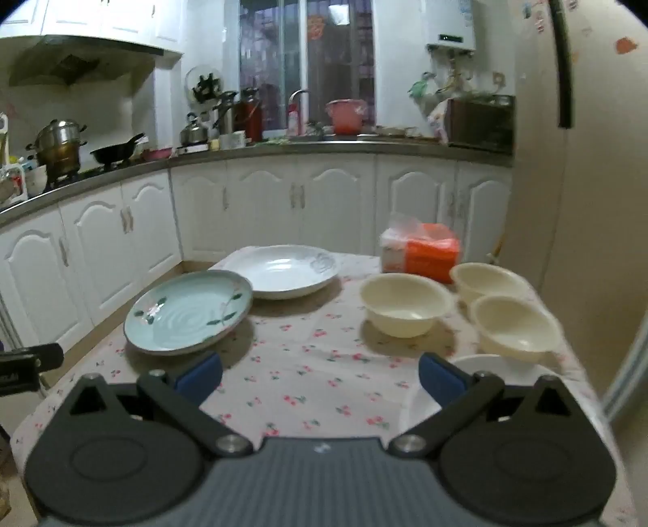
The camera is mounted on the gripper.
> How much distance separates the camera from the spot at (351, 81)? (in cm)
155.8 cm
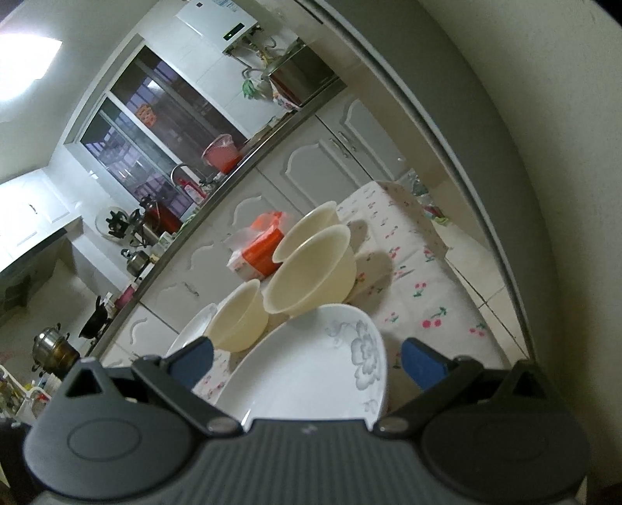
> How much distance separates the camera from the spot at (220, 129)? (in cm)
167.7 cm
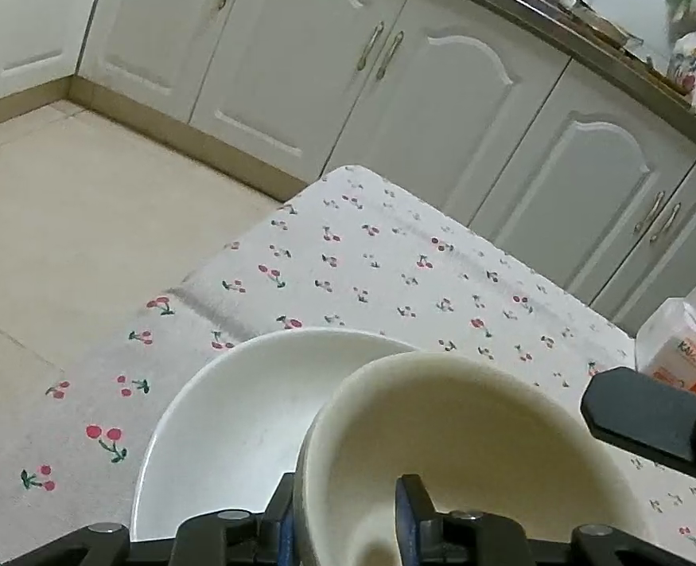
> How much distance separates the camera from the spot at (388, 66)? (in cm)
124.0 cm
